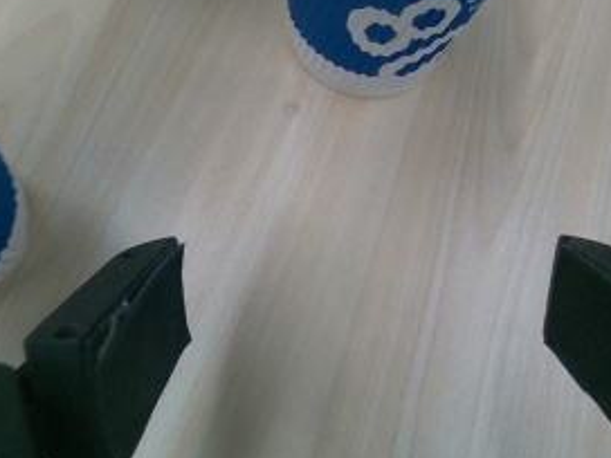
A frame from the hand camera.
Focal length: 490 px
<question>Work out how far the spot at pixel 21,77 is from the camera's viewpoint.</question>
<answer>6.4 inches.</answer>
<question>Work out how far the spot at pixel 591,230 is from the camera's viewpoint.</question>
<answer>6.8 inches.</answer>
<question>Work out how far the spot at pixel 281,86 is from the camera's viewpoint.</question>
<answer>6.9 inches.</answer>
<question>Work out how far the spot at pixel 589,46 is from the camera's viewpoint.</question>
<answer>7.9 inches.</answer>
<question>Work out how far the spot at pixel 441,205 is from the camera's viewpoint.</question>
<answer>6.6 inches.</answer>
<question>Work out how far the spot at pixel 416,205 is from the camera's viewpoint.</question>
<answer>6.5 inches.</answer>
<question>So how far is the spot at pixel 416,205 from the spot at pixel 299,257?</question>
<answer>1.8 inches.</answer>
